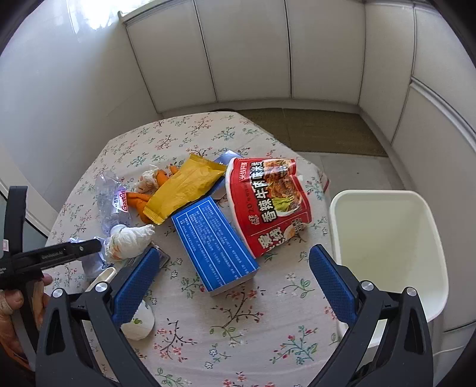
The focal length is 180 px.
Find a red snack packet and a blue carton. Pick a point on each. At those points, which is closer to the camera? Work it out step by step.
Red snack packet: pixel (270, 207), depth ≈ 19.5 cm
Blue carton: pixel (223, 262), depth ≈ 17.1 cm
Compare the depths: 17.1 < 19.5
Answer: blue carton
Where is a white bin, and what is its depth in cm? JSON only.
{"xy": [386, 237], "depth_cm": 26.9}
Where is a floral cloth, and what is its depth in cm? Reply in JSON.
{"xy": [268, 332], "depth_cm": 15.1}
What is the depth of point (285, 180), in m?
0.201
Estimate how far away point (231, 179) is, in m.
0.215
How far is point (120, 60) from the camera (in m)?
0.578
